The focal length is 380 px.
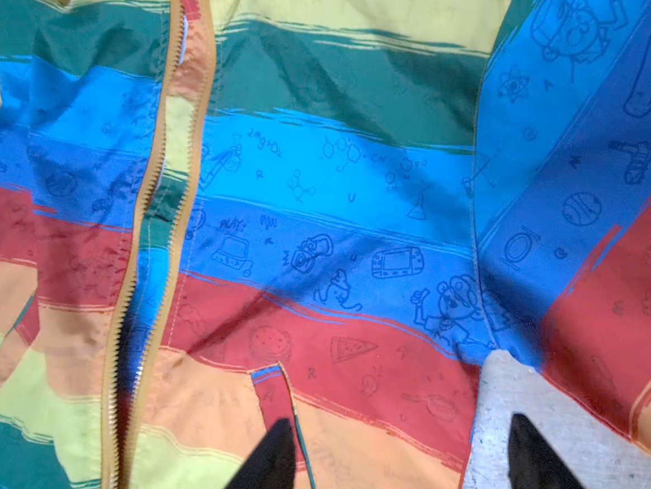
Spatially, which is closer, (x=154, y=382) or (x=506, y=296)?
(x=506, y=296)

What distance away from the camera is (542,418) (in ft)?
0.633

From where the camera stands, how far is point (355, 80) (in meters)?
0.231

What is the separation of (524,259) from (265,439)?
0.162m

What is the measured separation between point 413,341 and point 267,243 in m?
0.112

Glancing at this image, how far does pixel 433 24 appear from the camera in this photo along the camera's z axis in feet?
0.690

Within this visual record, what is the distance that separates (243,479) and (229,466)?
0.697 ft

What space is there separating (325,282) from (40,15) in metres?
0.303

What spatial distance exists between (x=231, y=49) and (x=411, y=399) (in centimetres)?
24.3

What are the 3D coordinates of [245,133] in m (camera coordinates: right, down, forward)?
(-0.053, -0.072, 0.264)

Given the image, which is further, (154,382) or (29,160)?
(29,160)

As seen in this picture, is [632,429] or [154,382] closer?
[632,429]

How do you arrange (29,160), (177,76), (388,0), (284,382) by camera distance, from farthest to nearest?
(29,160) → (177,76) → (284,382) → (388,0)

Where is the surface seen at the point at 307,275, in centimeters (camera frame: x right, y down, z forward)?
(-1.0, 1.8, 24.6)

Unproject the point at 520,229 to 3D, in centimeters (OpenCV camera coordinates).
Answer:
(10.8, -0.8, 19.4)

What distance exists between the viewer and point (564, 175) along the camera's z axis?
0.607ft

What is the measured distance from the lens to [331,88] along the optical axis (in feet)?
0.778

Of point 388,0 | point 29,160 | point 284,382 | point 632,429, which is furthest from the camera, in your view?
point 29,160

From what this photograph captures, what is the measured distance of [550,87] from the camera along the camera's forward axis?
188 millimetres

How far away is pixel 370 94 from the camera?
227 mm

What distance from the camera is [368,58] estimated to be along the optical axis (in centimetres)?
22.7

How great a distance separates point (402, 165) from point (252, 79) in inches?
4.70

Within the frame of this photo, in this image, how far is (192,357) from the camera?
0.281 meters
